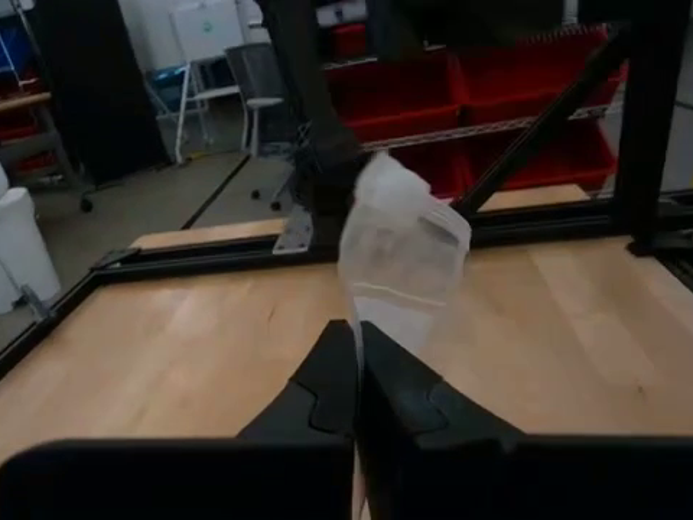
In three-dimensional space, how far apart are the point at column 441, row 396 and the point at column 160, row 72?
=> approx. 5.10 m
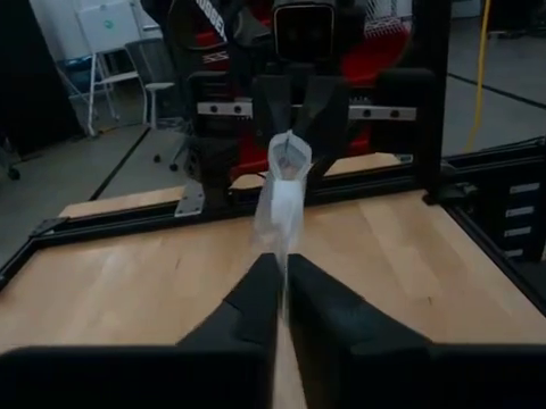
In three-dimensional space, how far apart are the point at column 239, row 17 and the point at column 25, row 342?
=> approx. 0.49 m
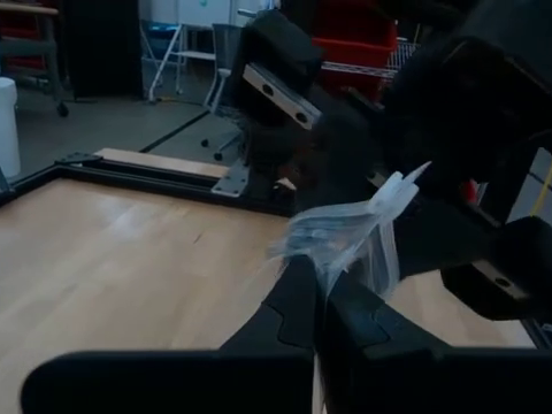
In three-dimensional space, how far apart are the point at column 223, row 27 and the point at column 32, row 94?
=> approx. 2.35 m
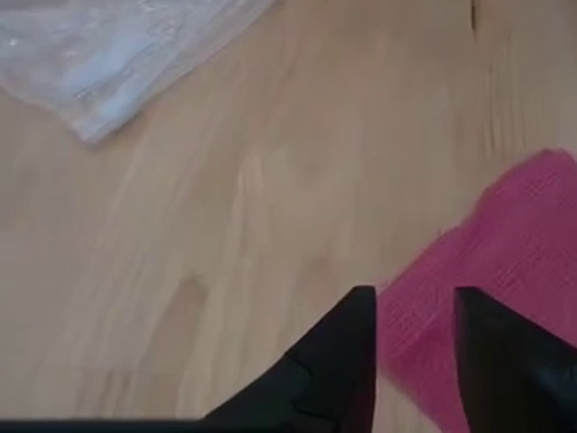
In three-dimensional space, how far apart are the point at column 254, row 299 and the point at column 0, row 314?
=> approx. 0.08 m
